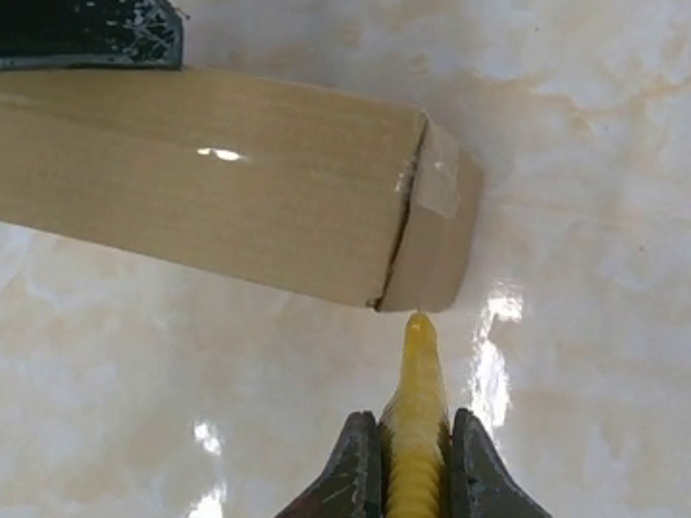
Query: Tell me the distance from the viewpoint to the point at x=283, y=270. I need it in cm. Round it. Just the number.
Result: 20
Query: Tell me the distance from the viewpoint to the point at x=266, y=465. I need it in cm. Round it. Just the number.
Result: 30
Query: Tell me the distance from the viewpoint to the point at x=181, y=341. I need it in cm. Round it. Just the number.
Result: 31
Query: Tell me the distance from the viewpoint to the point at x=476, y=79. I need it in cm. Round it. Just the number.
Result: 28
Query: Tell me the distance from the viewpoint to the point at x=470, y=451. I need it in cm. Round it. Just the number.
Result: 12
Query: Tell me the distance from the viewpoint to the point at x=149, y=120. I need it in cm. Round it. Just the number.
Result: 21
